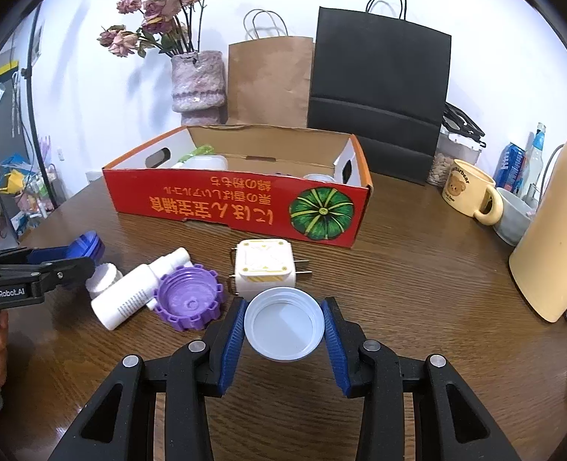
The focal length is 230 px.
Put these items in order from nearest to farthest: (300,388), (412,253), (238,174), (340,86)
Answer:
(300,388) → (238,174) → (412,253) → (340,86)

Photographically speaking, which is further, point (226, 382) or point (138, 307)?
point (138, 307)

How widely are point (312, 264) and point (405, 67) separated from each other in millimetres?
376

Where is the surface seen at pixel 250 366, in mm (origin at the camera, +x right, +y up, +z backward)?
(-21, -87, -128)

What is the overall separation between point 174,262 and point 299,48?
1.492 feet

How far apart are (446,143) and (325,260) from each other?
0.358 meters

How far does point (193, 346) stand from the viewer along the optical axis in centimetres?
7.0

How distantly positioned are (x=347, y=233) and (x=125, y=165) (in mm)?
308

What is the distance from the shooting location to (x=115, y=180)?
0.229 metres

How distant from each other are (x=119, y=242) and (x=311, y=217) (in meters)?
0.220

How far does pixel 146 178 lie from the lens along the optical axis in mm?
218

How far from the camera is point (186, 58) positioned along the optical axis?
1.161ft

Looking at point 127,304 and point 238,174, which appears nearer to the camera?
point 127,304

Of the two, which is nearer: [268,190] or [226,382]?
[226,382]

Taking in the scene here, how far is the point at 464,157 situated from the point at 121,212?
1.976 feet

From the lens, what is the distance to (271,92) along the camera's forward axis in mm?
420

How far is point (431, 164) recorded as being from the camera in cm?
35.9

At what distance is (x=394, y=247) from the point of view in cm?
23.1

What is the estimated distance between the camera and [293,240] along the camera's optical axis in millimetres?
231

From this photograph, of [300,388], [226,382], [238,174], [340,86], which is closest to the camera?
[226,382]

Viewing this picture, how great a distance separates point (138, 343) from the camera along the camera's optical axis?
130mm

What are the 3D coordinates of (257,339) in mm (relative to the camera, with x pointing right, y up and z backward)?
(-11, -48, -94)

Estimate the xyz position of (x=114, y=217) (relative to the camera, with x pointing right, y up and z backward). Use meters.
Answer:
(-0.238, 0.022, -0.259)
